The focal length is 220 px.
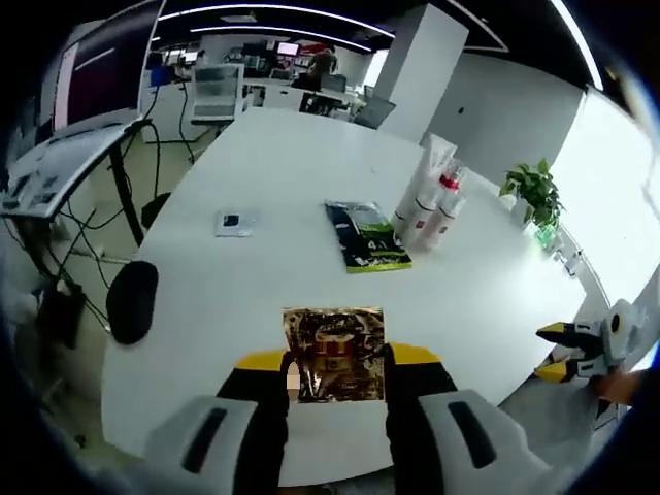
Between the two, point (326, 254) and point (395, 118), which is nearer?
point (326, 254)

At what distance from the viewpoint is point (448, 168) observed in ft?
0.99

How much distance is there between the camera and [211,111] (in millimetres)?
1282

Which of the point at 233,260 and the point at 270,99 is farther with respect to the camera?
the point at 270,99

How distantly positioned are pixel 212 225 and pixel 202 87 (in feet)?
5.86

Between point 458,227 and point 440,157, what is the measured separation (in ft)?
0.90

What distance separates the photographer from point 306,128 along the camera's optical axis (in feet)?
2.29

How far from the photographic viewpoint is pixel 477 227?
1.772 ft

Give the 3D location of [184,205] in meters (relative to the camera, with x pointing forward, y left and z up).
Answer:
(0.283, 0.238, 0.066)

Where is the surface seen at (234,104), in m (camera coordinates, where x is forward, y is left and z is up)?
(1.305, 0.776, 1.118)

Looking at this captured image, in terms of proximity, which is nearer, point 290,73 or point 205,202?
point 205,202

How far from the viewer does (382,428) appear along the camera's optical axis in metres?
0.16

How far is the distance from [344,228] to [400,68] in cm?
276.7

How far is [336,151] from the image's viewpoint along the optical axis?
59.3 cm

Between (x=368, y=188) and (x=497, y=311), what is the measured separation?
382 millimetres

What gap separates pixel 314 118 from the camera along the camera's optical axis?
2.757ft

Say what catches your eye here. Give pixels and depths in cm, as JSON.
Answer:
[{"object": "small white card", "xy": [235, 222], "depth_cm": 29.0}, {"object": "gold foil sachet", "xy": [333, 353], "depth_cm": 10.8}, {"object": "dark green packet", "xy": [365, 236], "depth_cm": 33.8}, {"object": "large white round table", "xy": [309, 268], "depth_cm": 27.3}, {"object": "white skincare bottles", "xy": [428, 205], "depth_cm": 30.3}]

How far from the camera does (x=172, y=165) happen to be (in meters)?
1.52
